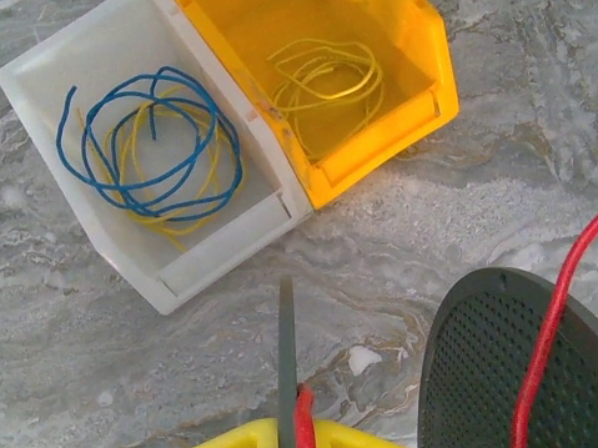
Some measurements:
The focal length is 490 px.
**What is the depth value of the orange bin near 251,9?
1: 37.6cm
2: 117.6cm
3: 207.9cm
4: 66.5cm**
1

**What is the true length of the white bin near 137,31, not its size in pixels?
1: 2.1cm
2: 9.0cm
3: 4.4cm
4: 18.4cm**
4

**In this image, is the white bin near 137,31 narrower than 9.1cm?
1: Yes
2: No**
2

**How long would a straight line from the orange bin near 251,9 to the white bin near 137,31 be?
1: 42.8cm
2: 20.4cm
3: 4.6cm
4: 9.7cm**
4

**What's the distance to the white bin near 137,31 from the camera position?
1: 51.5cm
2: 20.6cm
3: 32.6cm
4: 13.1cm**
3

